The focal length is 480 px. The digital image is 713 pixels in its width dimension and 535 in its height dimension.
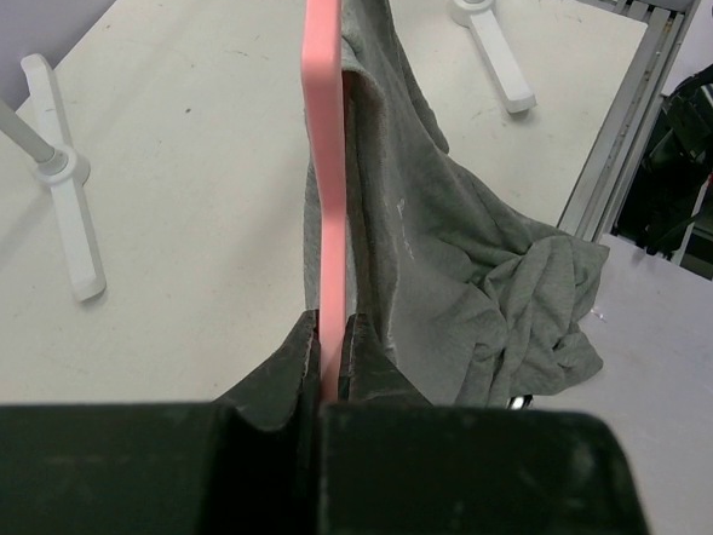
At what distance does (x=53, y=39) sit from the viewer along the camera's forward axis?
2.159ft

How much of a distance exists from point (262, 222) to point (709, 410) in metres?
0.511

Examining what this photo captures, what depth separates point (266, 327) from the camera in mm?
520

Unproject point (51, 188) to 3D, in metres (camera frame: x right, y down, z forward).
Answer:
(-0.372, -0.097, 0.574)

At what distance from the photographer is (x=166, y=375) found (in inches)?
20.06

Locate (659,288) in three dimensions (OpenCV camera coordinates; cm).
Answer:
(32.6, 2.3, 50.7)

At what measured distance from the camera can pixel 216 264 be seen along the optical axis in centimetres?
54.9

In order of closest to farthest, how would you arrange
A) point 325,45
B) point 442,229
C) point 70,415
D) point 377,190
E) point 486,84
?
point 70,415
point 325,45
point 377,190
point 442,229
point 486,84

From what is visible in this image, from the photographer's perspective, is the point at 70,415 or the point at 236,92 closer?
the point at 70,415

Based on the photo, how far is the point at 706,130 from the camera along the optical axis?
429 millimetres

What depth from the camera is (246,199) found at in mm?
575

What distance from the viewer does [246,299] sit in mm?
533

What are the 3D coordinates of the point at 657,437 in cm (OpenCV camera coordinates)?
(29.5, 16.6, 45.9)

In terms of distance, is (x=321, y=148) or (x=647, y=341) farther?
(x=647, y=341)

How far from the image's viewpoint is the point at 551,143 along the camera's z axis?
0.575 metres

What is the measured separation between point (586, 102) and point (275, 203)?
1.339 feet

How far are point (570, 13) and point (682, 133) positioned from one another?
0.284m

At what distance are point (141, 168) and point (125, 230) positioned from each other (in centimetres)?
8.5

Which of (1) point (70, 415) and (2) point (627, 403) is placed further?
(2) point (627, 403)

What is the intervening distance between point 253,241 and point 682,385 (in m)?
0.480

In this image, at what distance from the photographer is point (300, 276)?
0.538 metres

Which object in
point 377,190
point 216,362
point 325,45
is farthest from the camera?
point 216,362

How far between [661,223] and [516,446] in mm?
592
